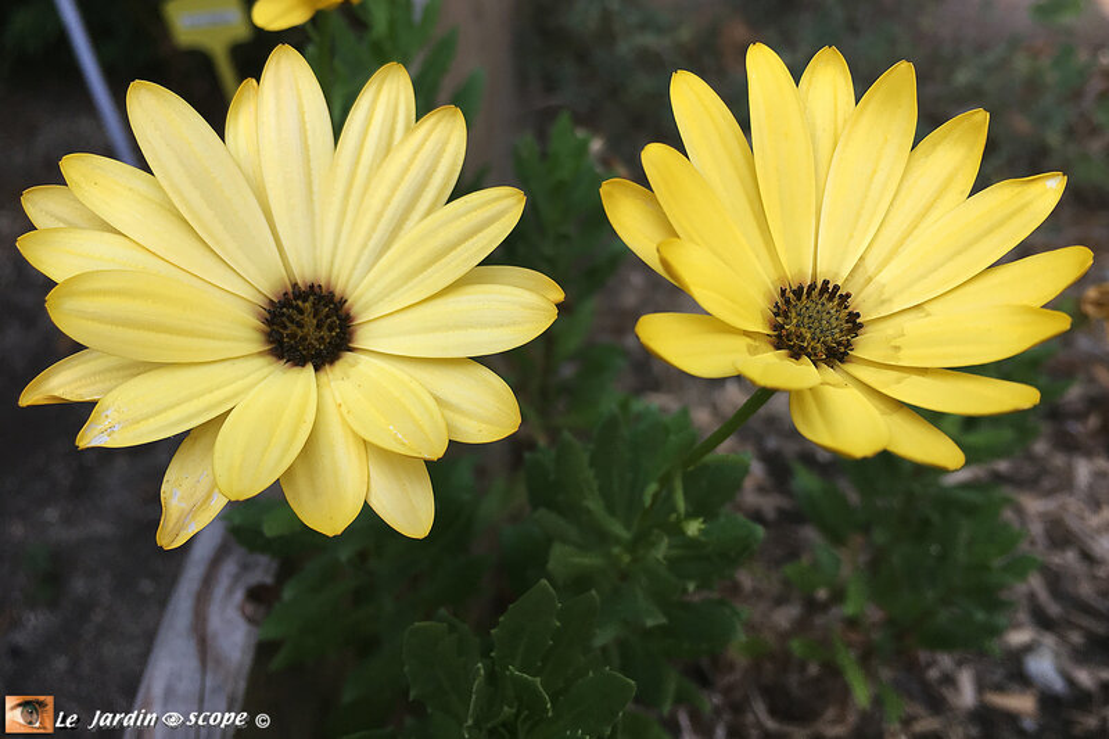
Between the green leaf near (x=570, y=641) and the green stem near (x=704, y=447), the distance is 42 mm.
The range from the camera to the flower petal near (x=783, y=160) is 151 mm.
The green stem near (x=704, y=447) is at a depth of 152 mm.
The camera is separated from the surface at (x=304, y=312) by 154 mm.
